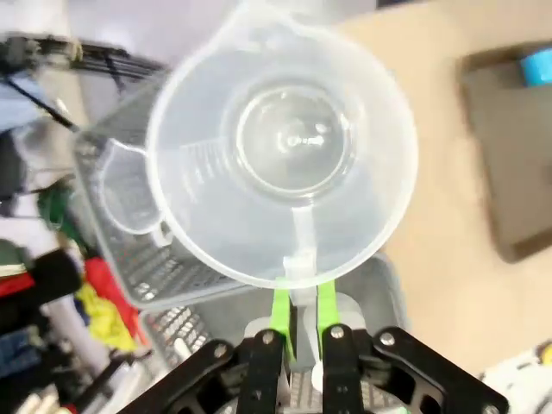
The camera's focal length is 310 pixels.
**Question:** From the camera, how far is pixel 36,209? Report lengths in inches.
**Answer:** about 53.6in

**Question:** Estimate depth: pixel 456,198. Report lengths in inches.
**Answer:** about 14.6in

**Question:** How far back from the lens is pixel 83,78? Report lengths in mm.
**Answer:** about 1371mm

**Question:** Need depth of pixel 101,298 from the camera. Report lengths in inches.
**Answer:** about 53.3in

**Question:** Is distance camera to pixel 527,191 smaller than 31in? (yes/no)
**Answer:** yes

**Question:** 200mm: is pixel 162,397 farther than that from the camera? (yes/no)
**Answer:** no

